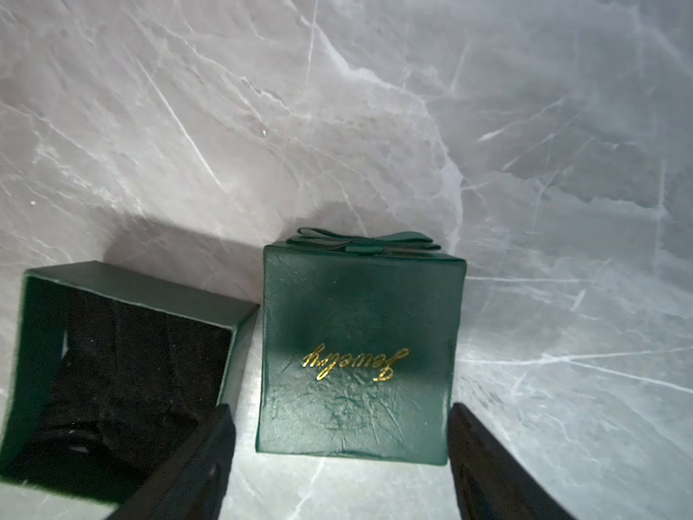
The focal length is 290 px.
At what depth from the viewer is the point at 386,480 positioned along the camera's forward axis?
0.502 ft

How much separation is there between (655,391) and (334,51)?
0.723 feet

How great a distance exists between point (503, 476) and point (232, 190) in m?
0.137

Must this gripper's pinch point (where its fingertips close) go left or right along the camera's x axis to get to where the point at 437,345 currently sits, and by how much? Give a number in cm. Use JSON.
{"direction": "right", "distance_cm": 4.0}

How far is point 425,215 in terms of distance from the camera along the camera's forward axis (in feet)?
0.459

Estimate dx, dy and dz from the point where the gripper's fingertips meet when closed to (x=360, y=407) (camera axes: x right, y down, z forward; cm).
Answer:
(0.7, 1.1, 3.2)

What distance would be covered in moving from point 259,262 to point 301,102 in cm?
7.3

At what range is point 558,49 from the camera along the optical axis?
0.134 m

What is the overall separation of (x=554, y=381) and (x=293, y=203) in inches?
6.04

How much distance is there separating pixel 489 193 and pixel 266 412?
0.455 feet

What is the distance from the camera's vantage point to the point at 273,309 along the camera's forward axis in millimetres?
123

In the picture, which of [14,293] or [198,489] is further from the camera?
[14,293]

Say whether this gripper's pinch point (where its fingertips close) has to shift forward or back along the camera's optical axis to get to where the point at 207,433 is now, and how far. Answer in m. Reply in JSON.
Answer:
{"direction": "back", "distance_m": 0.017}

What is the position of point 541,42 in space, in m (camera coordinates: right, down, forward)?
(0.089, -0.093, 0.133)

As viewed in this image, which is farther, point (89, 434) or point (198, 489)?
point (89, 434)

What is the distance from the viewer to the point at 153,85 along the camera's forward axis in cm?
13.1

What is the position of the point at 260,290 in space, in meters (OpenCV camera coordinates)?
(-0.042, 0.014, 0.142)

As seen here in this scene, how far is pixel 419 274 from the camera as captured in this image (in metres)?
0.121

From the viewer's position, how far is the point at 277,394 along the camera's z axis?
0.127 metres

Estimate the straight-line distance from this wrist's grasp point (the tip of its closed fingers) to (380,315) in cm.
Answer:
4.2

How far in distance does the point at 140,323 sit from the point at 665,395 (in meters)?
0.254

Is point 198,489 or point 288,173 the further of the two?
point 288,173

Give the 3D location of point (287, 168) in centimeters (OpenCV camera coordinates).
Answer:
(-2.8, -4.0, 13.6)

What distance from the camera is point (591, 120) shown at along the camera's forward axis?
0.449ft

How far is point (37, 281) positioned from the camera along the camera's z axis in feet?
0.363
